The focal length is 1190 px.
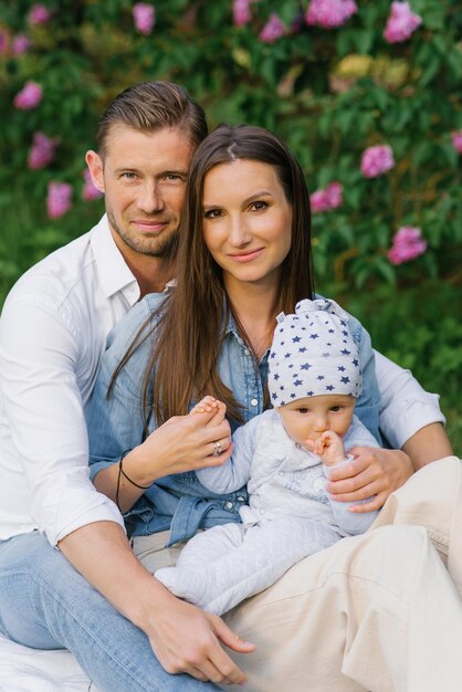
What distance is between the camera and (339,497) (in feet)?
9.39

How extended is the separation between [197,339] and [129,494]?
1.48ft

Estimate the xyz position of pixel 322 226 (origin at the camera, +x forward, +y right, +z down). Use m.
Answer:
(5.00, 0.38, -0.50)

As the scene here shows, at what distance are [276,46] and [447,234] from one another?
107 centimetres

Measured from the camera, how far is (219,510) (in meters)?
3.11

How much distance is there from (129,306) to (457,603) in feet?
4.49

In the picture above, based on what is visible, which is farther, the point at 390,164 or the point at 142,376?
the point at 390,164

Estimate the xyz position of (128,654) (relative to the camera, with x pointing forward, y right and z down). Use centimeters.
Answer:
(264, -23, 68)

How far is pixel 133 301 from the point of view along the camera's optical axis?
3.38 meters

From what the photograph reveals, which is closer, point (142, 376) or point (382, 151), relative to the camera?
point (142, 376)

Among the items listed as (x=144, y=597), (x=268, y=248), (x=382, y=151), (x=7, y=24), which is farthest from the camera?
(x=7, y=24)

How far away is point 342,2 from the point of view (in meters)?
4.84

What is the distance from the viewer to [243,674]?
2.61 m

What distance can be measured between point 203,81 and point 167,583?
337cm

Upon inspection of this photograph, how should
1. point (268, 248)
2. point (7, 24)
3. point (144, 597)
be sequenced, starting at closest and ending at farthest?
point (144, 597) → point (268, 248) → point (7, 24)

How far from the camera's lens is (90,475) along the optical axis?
3.12 m

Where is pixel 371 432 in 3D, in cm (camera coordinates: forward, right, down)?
(334, 39, 24)

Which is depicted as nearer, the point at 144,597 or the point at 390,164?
the point at 144,597

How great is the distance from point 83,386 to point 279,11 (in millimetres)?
2266

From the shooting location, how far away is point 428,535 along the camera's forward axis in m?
2.57

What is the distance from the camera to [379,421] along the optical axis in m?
3.56

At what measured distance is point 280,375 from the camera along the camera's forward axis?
2.91m

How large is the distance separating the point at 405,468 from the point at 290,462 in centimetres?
31
